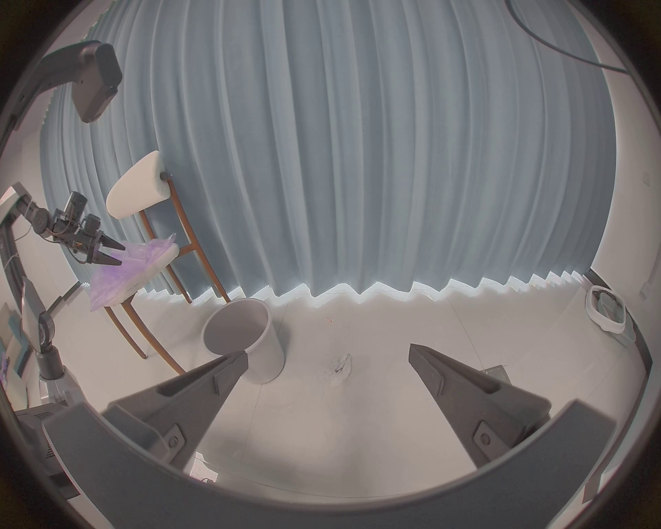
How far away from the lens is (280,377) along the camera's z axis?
1.750ft

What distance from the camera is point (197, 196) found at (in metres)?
0.602

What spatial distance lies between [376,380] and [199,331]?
77.2 centimetres

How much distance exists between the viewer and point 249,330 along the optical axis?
613mm

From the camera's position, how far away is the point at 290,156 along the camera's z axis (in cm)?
53.8

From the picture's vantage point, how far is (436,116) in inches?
16.59

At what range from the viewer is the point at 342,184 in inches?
22.88

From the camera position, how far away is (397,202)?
2.023 feet

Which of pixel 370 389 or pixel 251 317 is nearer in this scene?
pixel 370 389

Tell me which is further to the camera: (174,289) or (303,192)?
(174,289)

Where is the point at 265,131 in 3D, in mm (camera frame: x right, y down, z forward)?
(-221, -463, 503)

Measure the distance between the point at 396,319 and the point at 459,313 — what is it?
0.328 m

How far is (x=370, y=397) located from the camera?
0.471 meters

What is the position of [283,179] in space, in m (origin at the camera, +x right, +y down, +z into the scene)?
(-0.168, -0.313, 0.604)

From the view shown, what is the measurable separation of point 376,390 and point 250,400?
1.341ft

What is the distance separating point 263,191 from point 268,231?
6.74 inches

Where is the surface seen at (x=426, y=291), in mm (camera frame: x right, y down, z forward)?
(497, 136, 840)

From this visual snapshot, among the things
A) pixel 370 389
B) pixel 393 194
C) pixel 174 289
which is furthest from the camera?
pixel 174 289

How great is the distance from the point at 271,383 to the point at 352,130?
2.843 feet

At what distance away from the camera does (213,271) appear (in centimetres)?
74.7

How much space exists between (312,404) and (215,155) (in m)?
0.940

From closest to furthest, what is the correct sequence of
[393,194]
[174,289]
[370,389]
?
[370,389]
[393,194]
[174,289]

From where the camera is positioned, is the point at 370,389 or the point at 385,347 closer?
the point at 370,389
